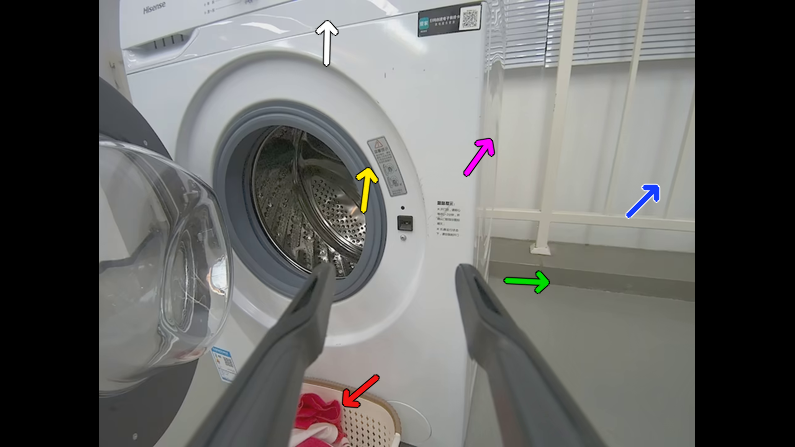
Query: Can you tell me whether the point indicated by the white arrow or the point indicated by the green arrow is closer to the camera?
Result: The point indicated by the white arrow
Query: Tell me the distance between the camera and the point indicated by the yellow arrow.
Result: 43.1 cm
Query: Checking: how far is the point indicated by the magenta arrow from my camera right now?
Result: 46.4 cm
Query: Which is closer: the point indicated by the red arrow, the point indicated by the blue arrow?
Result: The point indicated by the red arrow
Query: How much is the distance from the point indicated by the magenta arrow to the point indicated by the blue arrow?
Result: 110.6 cm
